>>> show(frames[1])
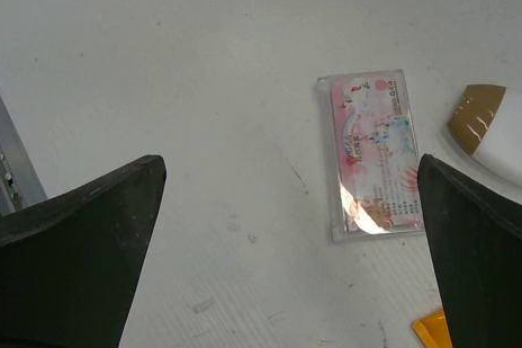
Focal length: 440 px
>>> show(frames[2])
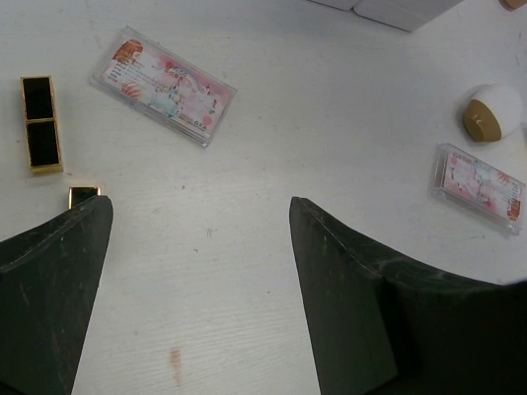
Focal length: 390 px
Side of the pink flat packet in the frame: left.
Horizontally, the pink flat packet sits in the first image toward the right.
